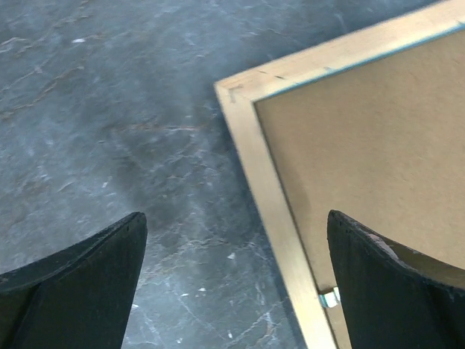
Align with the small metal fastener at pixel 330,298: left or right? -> For the small metal fastener at pixel 330,298, it's right.
